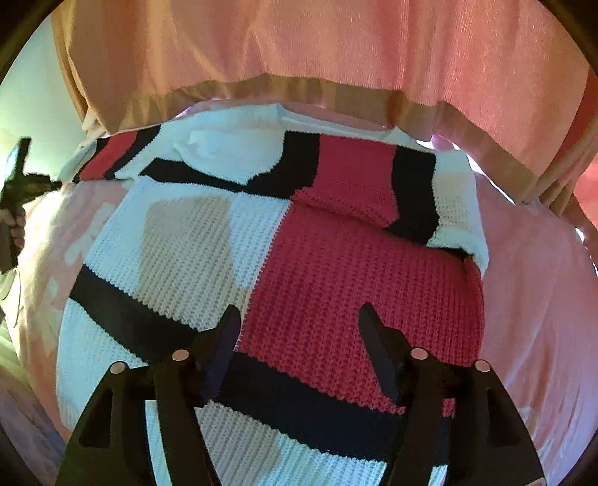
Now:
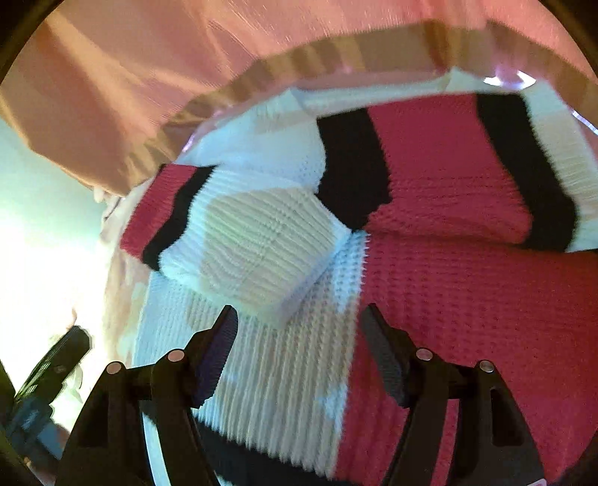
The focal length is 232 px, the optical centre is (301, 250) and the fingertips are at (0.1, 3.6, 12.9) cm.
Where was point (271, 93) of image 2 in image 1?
[262, 101]
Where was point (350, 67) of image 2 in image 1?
[324, 104]
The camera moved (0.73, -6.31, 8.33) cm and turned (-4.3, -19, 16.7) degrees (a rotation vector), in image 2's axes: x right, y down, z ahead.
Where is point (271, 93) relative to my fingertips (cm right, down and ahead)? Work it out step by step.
Same point in image 1: (262, 101)
Lens distortion: too large to triangulate
Estimated depth ≈ 24.6 cm
Right of the camera ≈ -3.8 cm
Down from the camera ≈ -20.2 cm
From the fingertips = (right, down, depth) - fingertips = (-3.8, -20.2, 24.6) - (0.1, 3.6, 12.9) = (-3.9, -23.8, 11.7) cm
Between the fingers? no
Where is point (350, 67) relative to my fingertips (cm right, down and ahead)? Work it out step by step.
Same point in image 1: (324, 104)
Lens distortion: too large to triangulate
Estimated depth ≈ 20.6 cm
Right of the camera ≈ 5.8 cm
Down from the camera ≈ -21.7 cm
From the fingertips = (right, down, depth) - fingertips = (5.8, -21.7, 20.6) - (0.1, 3.6, 12.9) = (5.7, -25.3, 7.7) cm
Between the fingers? no
